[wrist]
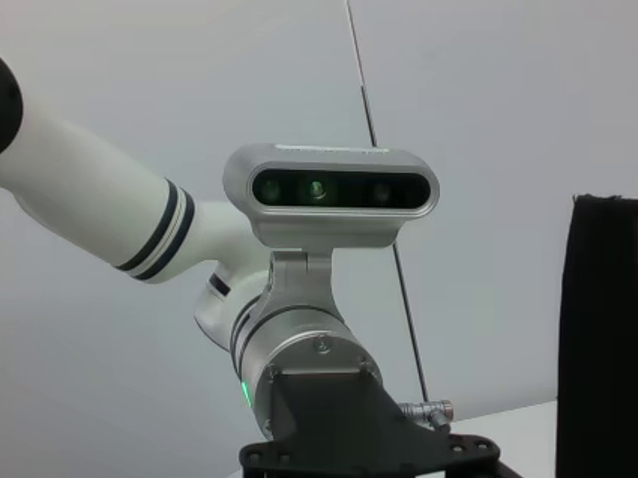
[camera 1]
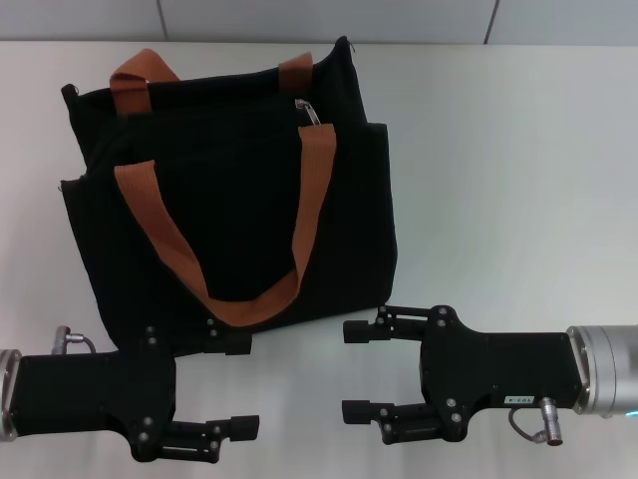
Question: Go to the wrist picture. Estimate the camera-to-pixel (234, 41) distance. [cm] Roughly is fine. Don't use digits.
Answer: seventy-six centimetres

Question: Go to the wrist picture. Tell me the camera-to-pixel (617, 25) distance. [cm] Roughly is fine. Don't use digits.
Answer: seventy-eight centimetres

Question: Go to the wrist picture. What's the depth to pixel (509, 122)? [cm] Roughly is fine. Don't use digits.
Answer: seventy-eight centimetres

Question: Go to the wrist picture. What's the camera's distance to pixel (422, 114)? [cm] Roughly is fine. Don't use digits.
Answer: seventy-seven centimetres

